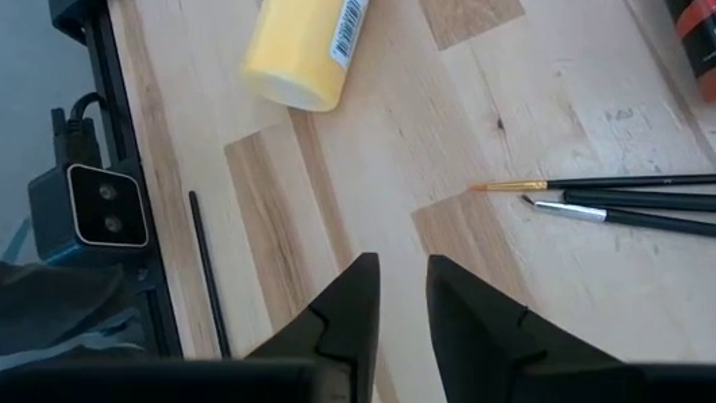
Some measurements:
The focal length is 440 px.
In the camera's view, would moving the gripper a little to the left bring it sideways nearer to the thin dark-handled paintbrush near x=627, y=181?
No
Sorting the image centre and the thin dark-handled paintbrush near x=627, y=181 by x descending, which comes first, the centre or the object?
The object
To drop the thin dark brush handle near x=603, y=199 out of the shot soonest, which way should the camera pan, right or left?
Left
